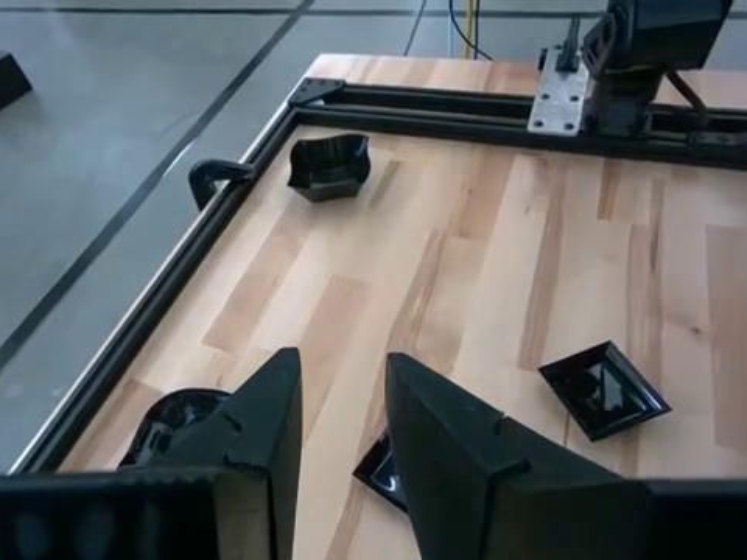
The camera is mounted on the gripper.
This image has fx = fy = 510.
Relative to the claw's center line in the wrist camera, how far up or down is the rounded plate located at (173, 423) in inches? Approximately 7.1 inches down.
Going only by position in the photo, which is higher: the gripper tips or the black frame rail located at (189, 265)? In the photo, the black frame rail located at (189, 265) appears higher than the gripper tips.
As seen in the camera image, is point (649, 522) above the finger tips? No.
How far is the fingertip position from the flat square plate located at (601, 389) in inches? Approximately 13.1 inches.
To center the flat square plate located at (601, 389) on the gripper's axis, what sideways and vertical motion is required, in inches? Move the gripper 8.2 inches to the right and 5.5 inches down.
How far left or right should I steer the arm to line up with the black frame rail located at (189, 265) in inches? It's 5.0 inches to the left.
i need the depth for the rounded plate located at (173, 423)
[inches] 15.5 inches from the camera.
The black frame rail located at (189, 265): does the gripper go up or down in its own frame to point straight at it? To aim directly at the black frame rail located at (189, 265), the end effector must shift, in its own frame, down.
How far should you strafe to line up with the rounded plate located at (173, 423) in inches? 4.4 inches to the left or so.
